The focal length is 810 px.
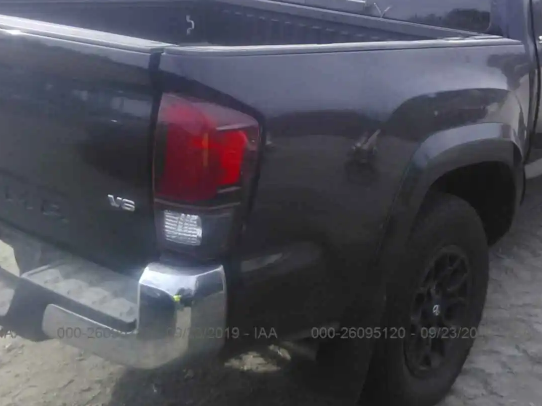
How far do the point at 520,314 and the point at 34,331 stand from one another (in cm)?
267

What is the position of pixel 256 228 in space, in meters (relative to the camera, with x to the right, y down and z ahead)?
(-0.04, 0.07, 2.37)

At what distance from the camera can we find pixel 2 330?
292 centimetres

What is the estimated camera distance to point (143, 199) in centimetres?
234

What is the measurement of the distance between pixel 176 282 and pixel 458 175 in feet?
5.15

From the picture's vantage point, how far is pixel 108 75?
231 centimetres

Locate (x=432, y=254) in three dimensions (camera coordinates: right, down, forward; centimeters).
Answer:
(63, 20, 312)

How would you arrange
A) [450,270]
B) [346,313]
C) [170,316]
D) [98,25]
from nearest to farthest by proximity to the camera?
[170,316]
[346,313]
[450,270]
[98,25]

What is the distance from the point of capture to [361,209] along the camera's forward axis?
2.65m

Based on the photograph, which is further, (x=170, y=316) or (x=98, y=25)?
(x=98, y=25)

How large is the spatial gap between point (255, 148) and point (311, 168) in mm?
235

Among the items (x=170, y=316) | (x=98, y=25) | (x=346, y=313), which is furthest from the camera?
(x=98, y=25)

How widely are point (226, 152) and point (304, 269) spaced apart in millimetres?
521

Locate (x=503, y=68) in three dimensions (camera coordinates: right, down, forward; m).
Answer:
(0.99, -0.57, 3.37)

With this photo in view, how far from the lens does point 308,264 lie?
101 inches

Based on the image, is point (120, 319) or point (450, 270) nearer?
point (120, 319)

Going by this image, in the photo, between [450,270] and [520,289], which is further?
[520,289]

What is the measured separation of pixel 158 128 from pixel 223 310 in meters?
0.55

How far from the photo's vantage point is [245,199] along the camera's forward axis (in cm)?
232

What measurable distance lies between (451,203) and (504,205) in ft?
1.99

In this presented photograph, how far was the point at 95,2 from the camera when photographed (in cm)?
412

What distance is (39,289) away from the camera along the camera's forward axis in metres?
2.51

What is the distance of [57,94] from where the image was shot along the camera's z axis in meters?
2.48
